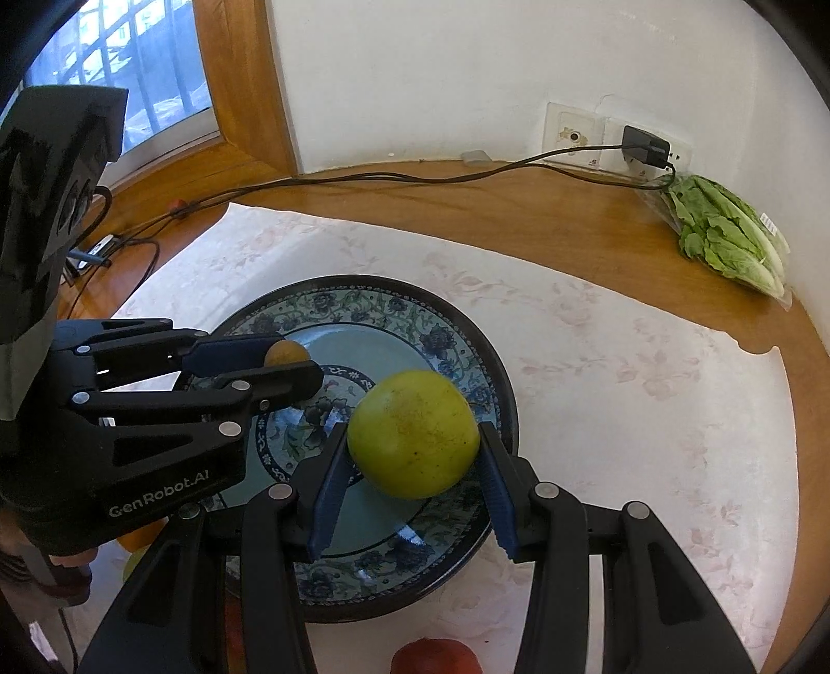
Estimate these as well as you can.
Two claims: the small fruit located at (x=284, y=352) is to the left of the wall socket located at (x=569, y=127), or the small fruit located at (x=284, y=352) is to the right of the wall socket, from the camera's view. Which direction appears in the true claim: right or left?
left
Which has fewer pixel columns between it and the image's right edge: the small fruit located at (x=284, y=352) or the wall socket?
the wall socket
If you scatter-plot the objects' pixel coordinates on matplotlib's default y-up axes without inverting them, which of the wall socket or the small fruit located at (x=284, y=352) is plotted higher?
the small fruit
